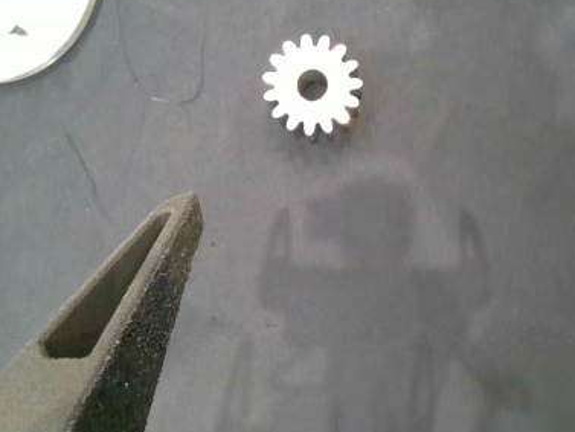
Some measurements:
Work out how far the larger gear at <311, 86> is from the camera's viewpoint. (in cm)
Answer: 27.2 cm
point <109, 211> vs point <533, 99>, which is further away
Answer: Point <109, 211>
Estimate the camera's range to point <433, 260>. (in cm)
Answer: 27.6 cm
How far is point <192, 380> from where the picture was taken? (in cm)
Answer: 30.3 cm
Distance from point <433, 260> to the larger gear at <311, 86>? (in cm)
Answer: 11.9 cm
Estimate the true distance between point <278, 84> and point <109, 211>. (in cm)
Answer: 12.8 cm
Give the depth of point <314, 315> relative to the camera. (in cm)
Answer: 28.9 cm
